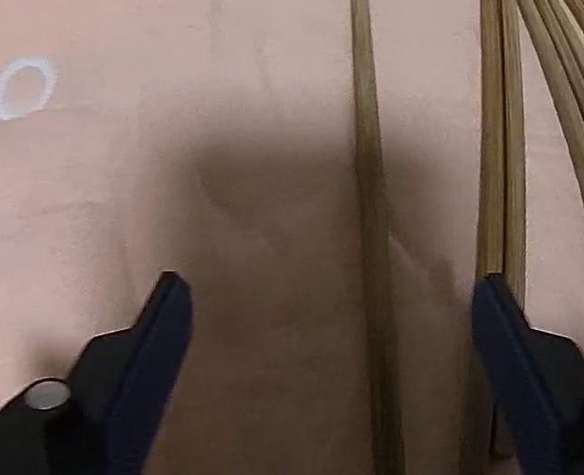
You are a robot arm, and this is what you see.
[INFO] the spot at pixel (x=211, y=409) vs the spot at pixel (x=455, y=122) nearer camera: The spot at pixel (x=211, y=409).
[INFO] real distance the spot at pixel (x=213, y=434) to the spot at pixel (x=1, y=236): 8.3 cm.
[INFO] the spot at pixel (x=547, y=290) → the spot at pixel (x=455, y=122) length: 6.4 cm.
